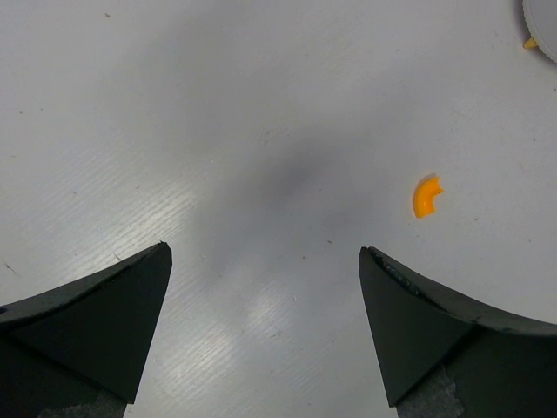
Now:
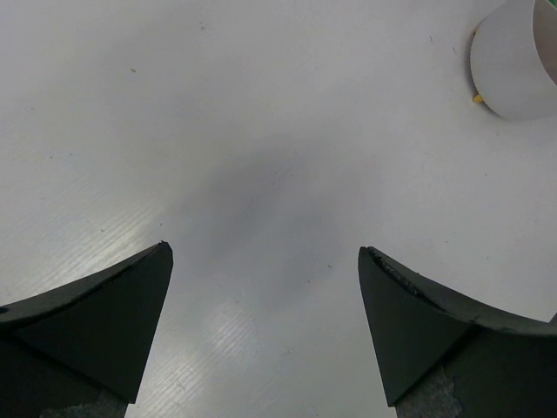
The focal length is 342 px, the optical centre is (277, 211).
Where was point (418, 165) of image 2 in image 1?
[444, 127]
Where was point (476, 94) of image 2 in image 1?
[528, 38]
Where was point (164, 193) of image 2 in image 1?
[140, 152]
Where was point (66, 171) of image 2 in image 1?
[36, 126]
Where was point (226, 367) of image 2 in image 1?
[207, 343]
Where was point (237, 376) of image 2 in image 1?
[218, 355]
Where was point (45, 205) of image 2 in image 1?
[15, 162]
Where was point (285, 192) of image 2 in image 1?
[279, 154]
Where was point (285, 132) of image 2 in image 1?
[280, 85]
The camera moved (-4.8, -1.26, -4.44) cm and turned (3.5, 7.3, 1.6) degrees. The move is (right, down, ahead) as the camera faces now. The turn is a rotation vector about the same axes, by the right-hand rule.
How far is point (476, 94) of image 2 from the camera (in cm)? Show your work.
In image 1: (528, 38)
Lens distortion: small
With the camera's turn undone = (528, 38) rotated by (-3.5, -7.3, -1.6) degrees = (457, 70)
Disparity in y = 70 - 94 = -24 px
Pixels from centre = 70 - 211 = -141 px
Depth = (focal length · move down - pixels from centre · move ahead) / disparity = (342 · (-1.26) - (-141) · (-4.44)) / (-24) = (-430.92 - 626.04) / (-24) = -1056.96 / (-24) = 44.0 cm
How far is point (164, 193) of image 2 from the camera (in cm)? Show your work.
In image 1: (140, 152)
Lens distortion: small
With the camera's turn undone = (140, 152) rotated by (-3.5, -7.3, -1.6) degrees = (86, 175)
Disparity in x = 86 - 164 = -78 px
Pixels from centre = 86 - 277 = -191 px
Depth = (focal length · move right - pixels from centre · move ahead) / disparity = (342 · (-4.8) - (-191) · (-4.44)) / (-78) = (-1641.6 - 848.04) / (-78) = -2489.64 / (-78) = 31.9 cm
